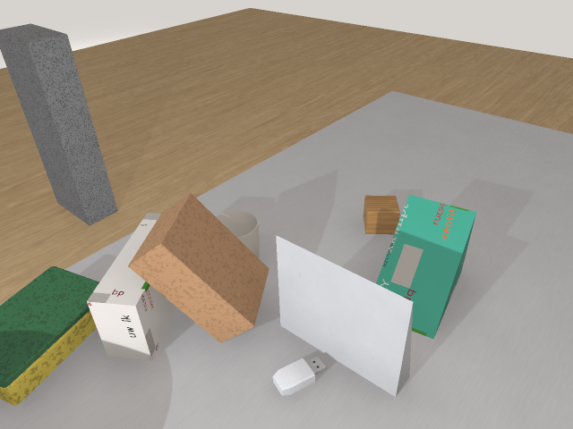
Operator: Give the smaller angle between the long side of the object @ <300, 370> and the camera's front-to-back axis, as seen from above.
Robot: 62°.
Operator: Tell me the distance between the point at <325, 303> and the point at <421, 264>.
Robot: 11.4 cm.
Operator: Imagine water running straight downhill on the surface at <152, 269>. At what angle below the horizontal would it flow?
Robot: 90°.
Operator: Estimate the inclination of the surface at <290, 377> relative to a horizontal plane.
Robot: 0°.
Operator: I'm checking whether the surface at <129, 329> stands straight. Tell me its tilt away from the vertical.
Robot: 0°.
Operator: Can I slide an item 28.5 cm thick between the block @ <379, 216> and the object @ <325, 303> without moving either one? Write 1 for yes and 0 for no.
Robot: 0
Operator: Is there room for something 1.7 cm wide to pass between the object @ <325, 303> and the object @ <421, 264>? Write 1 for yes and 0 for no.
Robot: 1
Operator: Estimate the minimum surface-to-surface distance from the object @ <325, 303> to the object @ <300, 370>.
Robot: 1.0 cm.
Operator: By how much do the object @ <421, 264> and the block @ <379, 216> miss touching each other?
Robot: 3.2 cm.
